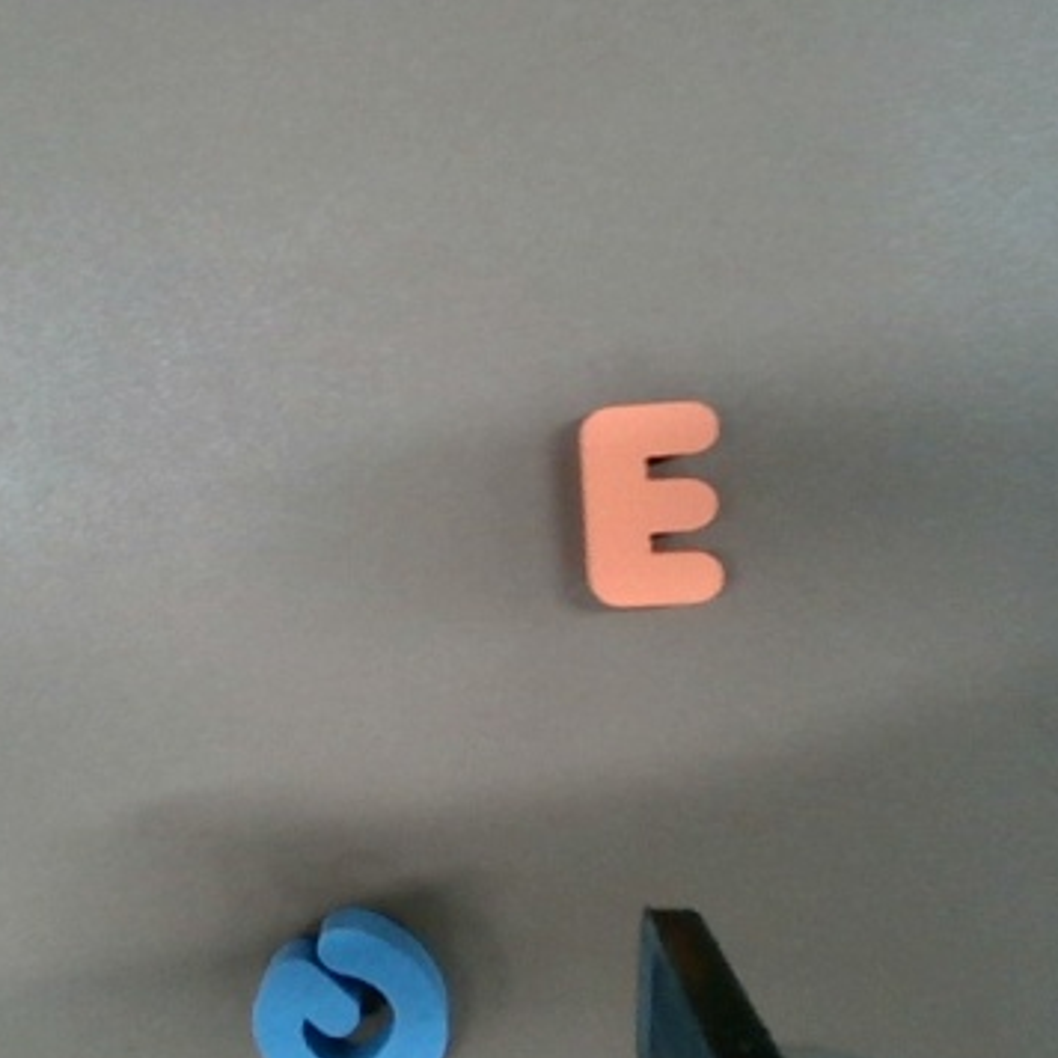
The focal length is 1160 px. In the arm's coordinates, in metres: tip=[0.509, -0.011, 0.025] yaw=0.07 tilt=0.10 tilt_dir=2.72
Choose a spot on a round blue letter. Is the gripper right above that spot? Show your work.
Round blue letter: at (352, 1008)
Going straight down, the gripper lands at: (331, 883)
Error right in the picture ≈ 0.004 m
Error up in the picture ≈ -0.019 m
Picture right, in the arm's axes = (cos(yaw), sin(yaw)) = (cos(0.07), sin(0.07)) = (0.998, 0.070)
Picture up, in the arm's axes = (-sin(yaw), cos(yaw)) = (-0.070, 0.998)
Move = error right × picture right + error up × picture up = 0.004 × (0.998, 0.070) + (-0.019) × (-0.070, 0.998) = (0.005, -0.019) m
Goal = tip + move = (0.509, -0.011) + (0.005, -0.019) = (0.514, -0.030) m
Distance to move = √(0.005² + (-0.019)²) = 0.01965 m
Lined up (within 0.02 m)? 0.01965 < 0.02, so yes
